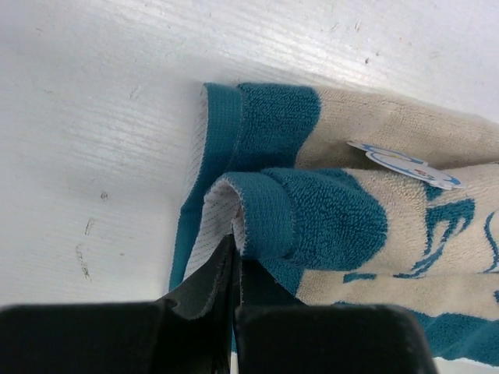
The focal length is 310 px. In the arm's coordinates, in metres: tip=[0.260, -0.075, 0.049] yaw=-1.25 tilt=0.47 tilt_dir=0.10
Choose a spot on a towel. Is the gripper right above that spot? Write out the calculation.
Towel: pixel (345, 230)
Where the gripper would land: (232, 204)
Gap right in the image ≈ 0.043 m
Gap up in the image ≈ 0.017 m (measured parallel to the ground, though from here the point appears below the landing spot)
Image right, in the arm's axes = (cos(yaw), sin(yaw)) = (cos(-1.25), sin(-1.25)) = (0.315, -0.949)
Image up, in the arm's axes = (-sin(yaw), cos(yaw)) = (0.949, 0.315)
Move = gap right × image right + gap up × image up = 0.043 × (0.315, -0.949) + 0.017 × (0.949, 0.315) = (0.030, -0.035) m
Goal = tip + move = (0.260, -0.075) + (0.030, -0.035) = (0.290, -0.110) m
Distance to move = √(0.030² + (-0.035)²) = 0.046 m
Lined up (within 0.02 m)? 0.046 ≥ 0.02, so no
